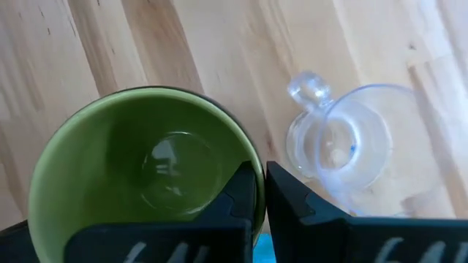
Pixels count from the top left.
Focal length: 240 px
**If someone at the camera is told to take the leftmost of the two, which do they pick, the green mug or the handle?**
the green mug

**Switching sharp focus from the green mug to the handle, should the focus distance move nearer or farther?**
farther

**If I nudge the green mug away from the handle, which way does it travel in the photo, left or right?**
left

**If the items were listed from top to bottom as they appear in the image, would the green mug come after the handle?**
yes

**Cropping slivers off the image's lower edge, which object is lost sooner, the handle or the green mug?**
the green mug

